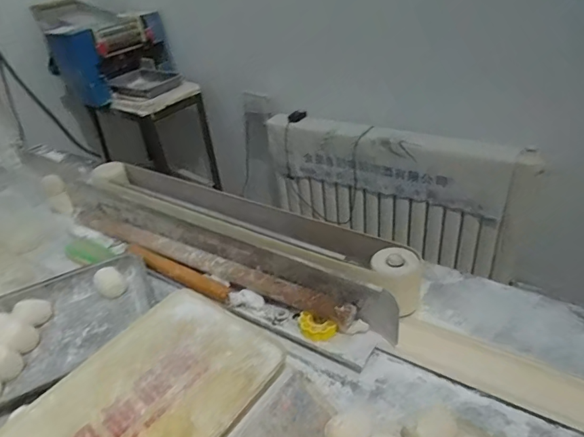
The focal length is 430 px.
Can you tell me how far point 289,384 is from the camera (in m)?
0.567

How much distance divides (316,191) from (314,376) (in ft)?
3.783

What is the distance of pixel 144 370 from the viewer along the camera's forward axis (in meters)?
0.579

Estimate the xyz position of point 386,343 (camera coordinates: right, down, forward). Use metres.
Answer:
(0.150, 0.198, 0.678)

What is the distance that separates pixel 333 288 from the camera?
70.3 centimetres

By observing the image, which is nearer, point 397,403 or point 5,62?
point 397,403

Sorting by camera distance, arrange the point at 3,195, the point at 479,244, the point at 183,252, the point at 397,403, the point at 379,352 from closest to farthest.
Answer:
the point at 397,403 → the point at 379,352 → the point at 183,252 → the point at 3,195 → the point at 479,244

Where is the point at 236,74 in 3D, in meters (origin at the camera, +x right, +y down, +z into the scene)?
(-0.224, -0.583, 1.733)

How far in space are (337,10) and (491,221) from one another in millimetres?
801

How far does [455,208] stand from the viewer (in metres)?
1.401

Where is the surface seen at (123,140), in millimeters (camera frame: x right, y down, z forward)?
(-821, -382, 2086)

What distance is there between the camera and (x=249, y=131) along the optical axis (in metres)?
1.842

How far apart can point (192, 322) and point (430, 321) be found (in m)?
0.384

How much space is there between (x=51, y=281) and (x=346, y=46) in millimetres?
988

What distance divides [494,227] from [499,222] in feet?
0.079

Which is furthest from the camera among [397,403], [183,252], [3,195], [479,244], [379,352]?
[479,244]

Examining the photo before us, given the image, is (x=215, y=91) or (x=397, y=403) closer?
(x=397, y=403)

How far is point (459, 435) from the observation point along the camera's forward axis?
53.8 cm

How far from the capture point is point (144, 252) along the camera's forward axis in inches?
36.32

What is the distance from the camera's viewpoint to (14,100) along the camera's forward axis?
1.974m

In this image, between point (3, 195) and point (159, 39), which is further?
point (159, 39)

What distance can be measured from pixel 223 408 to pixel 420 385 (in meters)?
0.290

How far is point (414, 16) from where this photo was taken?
92.9cm
